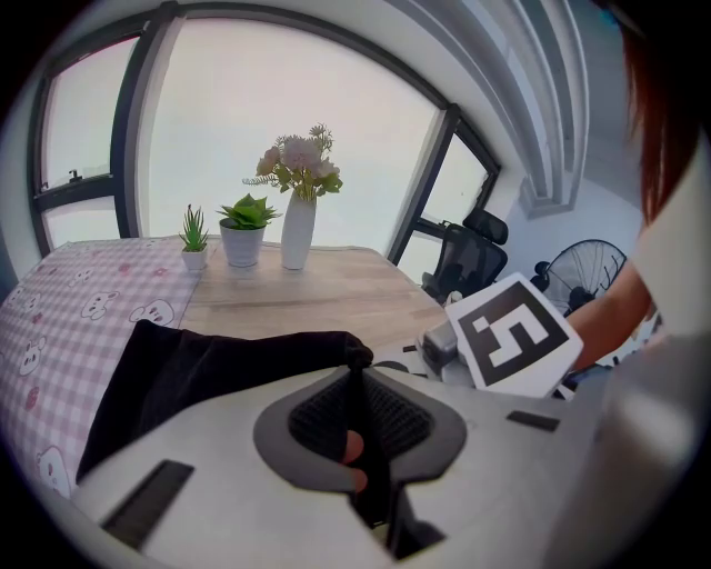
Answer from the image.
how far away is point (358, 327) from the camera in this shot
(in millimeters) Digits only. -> 324
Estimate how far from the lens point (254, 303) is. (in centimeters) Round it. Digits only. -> 29
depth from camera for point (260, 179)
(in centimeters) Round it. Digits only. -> 30
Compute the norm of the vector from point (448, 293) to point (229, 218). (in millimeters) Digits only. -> 1282
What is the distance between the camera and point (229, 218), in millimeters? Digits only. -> 292
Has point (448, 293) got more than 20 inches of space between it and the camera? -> yes
